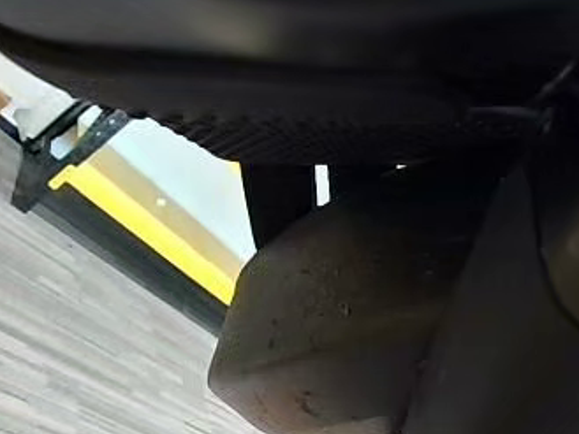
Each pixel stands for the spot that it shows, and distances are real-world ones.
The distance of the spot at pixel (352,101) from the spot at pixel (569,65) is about 1.0 in.
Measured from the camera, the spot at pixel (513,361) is 2.6 in away.
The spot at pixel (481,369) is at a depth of 2.8 in.
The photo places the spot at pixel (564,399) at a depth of 2.4 in.
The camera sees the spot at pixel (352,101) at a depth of 2.5 in.
